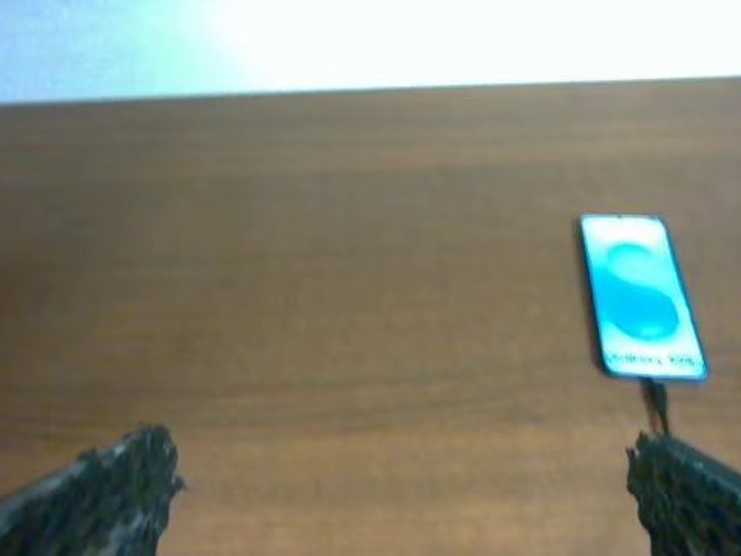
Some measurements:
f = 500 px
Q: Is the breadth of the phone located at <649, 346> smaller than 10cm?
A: yes
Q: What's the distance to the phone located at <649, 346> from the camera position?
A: Somewhere near 381mm.
